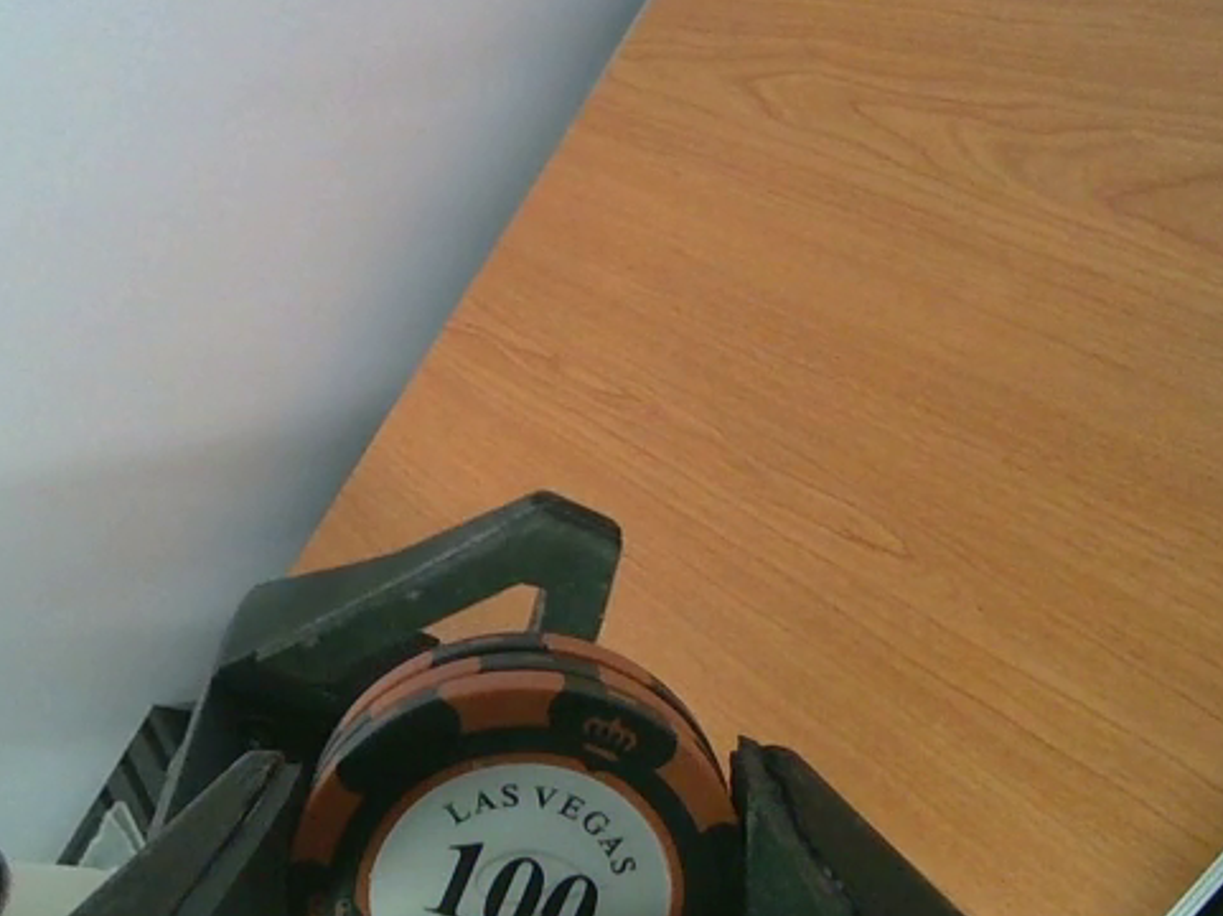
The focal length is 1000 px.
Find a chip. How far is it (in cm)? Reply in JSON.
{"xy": [517, 863], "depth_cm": 8.4}
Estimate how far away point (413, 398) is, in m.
0.625
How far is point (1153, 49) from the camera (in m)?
0.410
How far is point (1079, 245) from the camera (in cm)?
40.4
